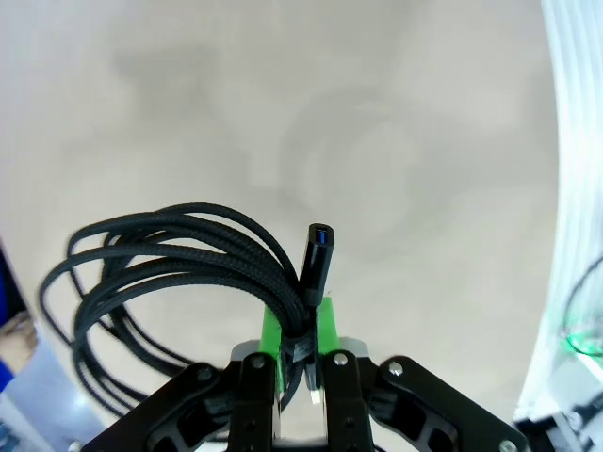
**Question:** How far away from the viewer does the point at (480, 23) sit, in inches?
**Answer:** Approximately 7.8 inches

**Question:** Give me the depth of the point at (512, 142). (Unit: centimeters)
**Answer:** Approximately 23.0 centimeters

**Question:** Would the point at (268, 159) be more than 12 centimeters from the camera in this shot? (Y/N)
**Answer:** Y

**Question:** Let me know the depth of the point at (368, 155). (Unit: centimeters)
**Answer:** Approximately 24.5 centimeters

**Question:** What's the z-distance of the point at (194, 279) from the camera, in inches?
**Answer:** Approximately 4.8 inches

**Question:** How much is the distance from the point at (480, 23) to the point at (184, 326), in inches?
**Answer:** Approximately 14.7 inches

